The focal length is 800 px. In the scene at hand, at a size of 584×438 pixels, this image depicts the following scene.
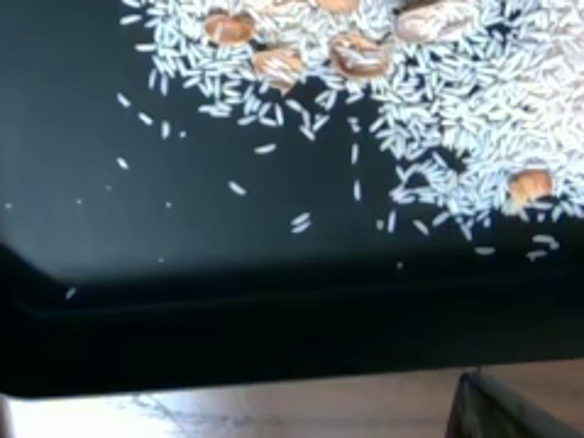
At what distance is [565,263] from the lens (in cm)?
29.2

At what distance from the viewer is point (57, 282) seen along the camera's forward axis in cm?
27.3

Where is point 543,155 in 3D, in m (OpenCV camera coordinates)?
(0.079, -0.021, 0.278)

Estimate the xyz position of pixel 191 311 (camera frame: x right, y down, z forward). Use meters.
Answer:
(-0.036, 0.032, 0.280)

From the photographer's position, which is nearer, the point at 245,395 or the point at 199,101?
the point at 199,101

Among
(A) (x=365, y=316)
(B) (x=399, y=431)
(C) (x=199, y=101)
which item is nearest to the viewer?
(C) (x=199, y=101)

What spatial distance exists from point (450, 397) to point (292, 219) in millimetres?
90

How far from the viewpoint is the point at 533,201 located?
0.930ft

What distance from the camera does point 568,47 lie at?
267 millimetres

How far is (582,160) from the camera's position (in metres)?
0.28

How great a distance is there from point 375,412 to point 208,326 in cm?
7.2

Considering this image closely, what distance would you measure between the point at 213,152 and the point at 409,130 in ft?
0.21

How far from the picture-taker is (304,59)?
25.8 centimetres

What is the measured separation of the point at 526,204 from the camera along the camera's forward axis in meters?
0.28

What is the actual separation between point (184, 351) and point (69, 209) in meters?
0.06

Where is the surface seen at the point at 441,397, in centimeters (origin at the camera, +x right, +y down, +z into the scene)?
(5.0, 6.3, 30.7)

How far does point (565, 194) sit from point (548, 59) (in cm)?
4.5

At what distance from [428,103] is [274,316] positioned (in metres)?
0.09

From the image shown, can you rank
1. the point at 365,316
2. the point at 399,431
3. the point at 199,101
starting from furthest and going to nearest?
1. the point at 399,431
2. the point at 365,316
3. the point at 199,101

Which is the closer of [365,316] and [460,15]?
[460,15]

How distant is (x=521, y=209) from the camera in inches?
11.17

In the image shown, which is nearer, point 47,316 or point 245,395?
point 47,316

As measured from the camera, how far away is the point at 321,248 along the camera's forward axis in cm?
28.0
